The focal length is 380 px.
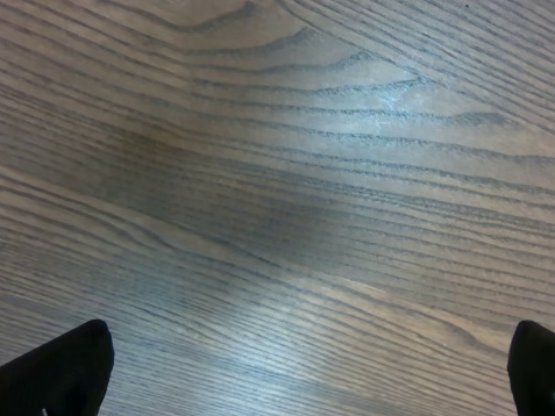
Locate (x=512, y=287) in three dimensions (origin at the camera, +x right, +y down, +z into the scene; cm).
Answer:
(15.0, 5.1, 22.9)

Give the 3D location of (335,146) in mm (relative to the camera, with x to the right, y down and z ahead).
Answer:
(32, -33, 205)

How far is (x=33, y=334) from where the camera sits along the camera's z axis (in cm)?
22.7

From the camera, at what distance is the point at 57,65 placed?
0.193 m

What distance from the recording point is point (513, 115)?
0.667ft

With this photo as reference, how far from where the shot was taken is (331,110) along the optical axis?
7.90 inches

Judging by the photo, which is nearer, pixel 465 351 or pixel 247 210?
pixel 247 210

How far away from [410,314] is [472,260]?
2.01 inches

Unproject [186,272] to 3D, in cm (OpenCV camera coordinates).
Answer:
(-5.1, 3.7, 22.0)

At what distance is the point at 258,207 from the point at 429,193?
99 mm

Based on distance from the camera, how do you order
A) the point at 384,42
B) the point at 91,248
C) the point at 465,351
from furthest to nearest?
the point at 465,351, the point at 91,248, the point at 384,42

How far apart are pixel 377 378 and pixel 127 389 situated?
0.518ft

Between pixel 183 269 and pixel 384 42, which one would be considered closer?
pixel 384 42

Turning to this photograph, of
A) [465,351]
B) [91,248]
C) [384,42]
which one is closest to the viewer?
[384,42]

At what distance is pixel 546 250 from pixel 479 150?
0.266ft

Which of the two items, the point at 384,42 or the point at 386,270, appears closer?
the point at 384,42

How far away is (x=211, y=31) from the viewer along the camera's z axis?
0.625 ft

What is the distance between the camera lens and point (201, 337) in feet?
0.757

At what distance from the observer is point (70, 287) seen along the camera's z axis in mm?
221

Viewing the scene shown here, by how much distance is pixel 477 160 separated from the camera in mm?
209

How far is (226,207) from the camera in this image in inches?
8.34

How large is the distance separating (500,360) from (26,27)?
335mm

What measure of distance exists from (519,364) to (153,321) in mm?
197
